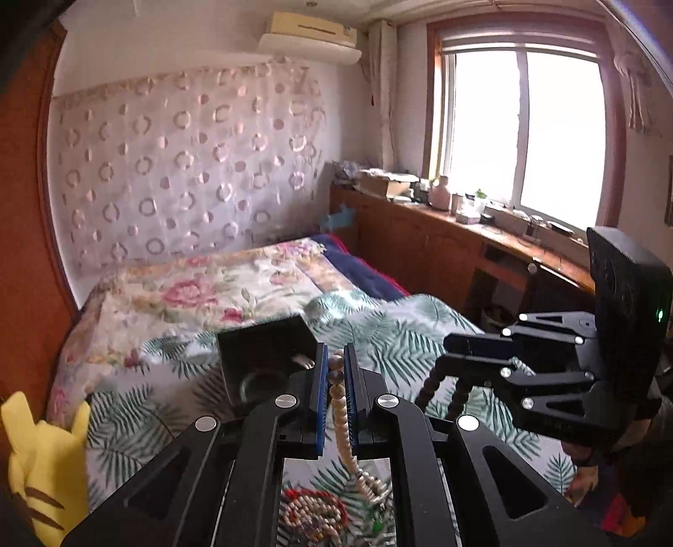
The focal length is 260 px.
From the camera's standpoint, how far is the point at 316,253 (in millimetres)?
1444

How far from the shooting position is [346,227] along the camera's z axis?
2003mm

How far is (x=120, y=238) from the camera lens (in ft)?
4.795

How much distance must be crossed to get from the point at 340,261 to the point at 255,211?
3.520ft

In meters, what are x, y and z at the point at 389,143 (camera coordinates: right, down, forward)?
(0.460, -1.231, 1.957)

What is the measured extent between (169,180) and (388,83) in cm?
194.3

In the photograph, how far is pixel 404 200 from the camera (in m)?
1.740

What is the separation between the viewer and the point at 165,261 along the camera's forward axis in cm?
176.1

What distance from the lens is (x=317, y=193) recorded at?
222.6 centimetres

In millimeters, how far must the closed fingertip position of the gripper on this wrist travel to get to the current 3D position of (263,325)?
248

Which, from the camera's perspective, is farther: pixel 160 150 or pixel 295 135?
pixel 295 135

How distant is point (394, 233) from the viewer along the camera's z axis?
1757 mm

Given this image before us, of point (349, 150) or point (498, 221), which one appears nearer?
point (498, 221)

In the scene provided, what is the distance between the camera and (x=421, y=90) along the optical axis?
1.567 meters

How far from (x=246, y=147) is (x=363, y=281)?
1.446m

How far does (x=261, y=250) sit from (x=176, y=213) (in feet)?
2.979

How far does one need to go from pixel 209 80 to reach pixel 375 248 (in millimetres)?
1888

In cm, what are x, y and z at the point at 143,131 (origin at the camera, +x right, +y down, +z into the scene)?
(-139.8, -111.6, 122.2)

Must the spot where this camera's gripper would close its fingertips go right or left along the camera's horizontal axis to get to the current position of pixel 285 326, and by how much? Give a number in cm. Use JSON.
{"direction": "left", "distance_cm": 7.4}

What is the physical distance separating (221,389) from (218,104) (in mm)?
2017

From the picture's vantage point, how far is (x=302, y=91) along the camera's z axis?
170.0 centimetres

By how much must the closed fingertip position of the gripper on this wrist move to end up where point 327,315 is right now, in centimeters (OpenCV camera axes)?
(-3.1, 6.2, 72.7)

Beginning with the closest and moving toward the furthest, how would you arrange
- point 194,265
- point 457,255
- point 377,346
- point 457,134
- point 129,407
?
point 129,407
point 377,346
point 194,265
point 457,255
point 457,134

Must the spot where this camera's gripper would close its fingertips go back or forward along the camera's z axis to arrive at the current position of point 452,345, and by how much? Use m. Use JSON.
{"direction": "forward", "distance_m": 0.045}

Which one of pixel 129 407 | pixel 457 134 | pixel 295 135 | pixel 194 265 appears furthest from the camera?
pixel 295 135

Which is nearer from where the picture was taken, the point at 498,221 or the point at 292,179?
the point at 498,221

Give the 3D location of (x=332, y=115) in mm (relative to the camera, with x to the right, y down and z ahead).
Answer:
(-38, -1516, 1941)
